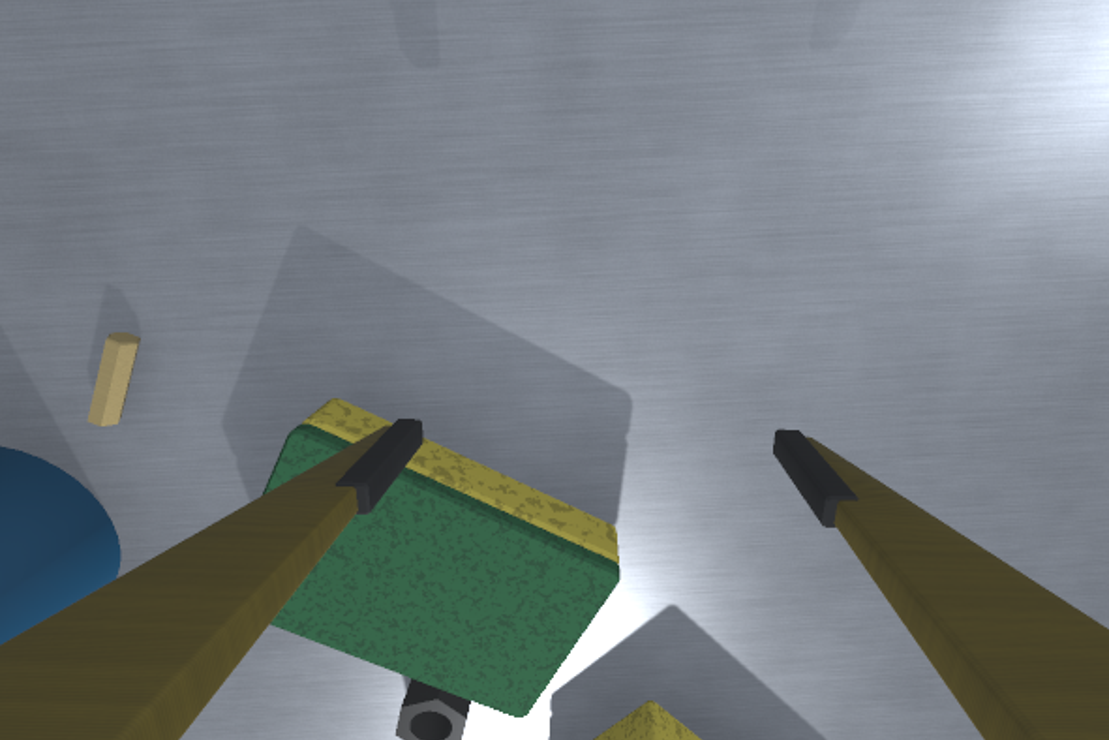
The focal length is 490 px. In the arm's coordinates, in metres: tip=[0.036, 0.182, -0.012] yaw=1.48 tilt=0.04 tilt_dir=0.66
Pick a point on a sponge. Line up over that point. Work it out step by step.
Sponge: at (451, 571)
Spot straight below the gripper: (596, 377)
Gap right in the picture ≈ -0.046 m
Gap up in the picture ≈ -0.057 m
Picture right, in the arm's axes = (cos(yaw), sin(yaw)) = (cos(1.48), sin(1.48)) = (0.091, 0.996)
Picture up, in the arm's axes = (-sin(yaw), cos(yaw)) = (-0.996, 0.091)
Move = gap right * picture right + gap up * picture up = -0.046 * (0.091, 0.996) + (-0.057) * (-0.996, 0.091) = (0.053, -0.051) m
New position = tip + move = (0.036, 0.182) + (0.053, -0.051) = (0.089, 0.131) m
Length of the move = sqrt(0.053^2 + (-0.051)^2) = 0.074 m
Lined up to begin with (within 0.02 m)? 0.074 >= 0.02, so no
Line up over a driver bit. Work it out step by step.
Driver bit: at (113, 378)
Spot straight below the gripper: (596, 377)
Gap right in the picture ≈ -0.154 m
Gap up in the picture ≈ 0.000 m
Picture right, in the arm's axes = (cos(yaw), sin(yaw)) = (cos(1.48), sin(1.48)) = (0.091, 0.996)
Picture up, in the arm's axes = (-sin(yaw), cos(yaw)) = (-0.996, 0.091)
Move = gap right * picture right + gap up * picture up = -0.154 * (0.091, 0.996) + 0.000 * (-0.996, 0.091) = (-0.014, -0.153) m
New position = tip + move = (0.036, 0.182) + (-0.014, -0.153) = (0.022, 0.029) m
Length of the move = sqrt((-0.014)^2 + (-0.153)^2) = 0.154 m
Lined up to begin with (within 0.02 m)? 0.154 >= 0.02, so no
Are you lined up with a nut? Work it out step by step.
Nut: at (432, 725)
Spot straight below the gripper: (596, 377)
Gap right in the picture ≈ -0.063 m
Gap up in the picture ≈ -0.149 m
Picture right, in the arm's axes = (cos(yaw), sin(yaw)) = (cos(1.48), sin(1.48)) = (0.091, 0.996)
Picture up, in the arm's axes = (-sin(yaw), cos(yaw)) = (-0.996, 0.091)
Move = gap right * picture right + gap up * picture up = -0.063 * (0.091, 0.996) + (-0.149) * (-0.996, 0.091) = (0.143, -0.076) m
New position = tip + move = (0.036, 0.182) + (0.143, -0.076) = (0.179, 0.106) m
Length of the move = sqrt(0.143^2 + (-0.076)^2) = 0.162 m
Lined up (within 0.02 m)? 0.162 >= 0.02, so no
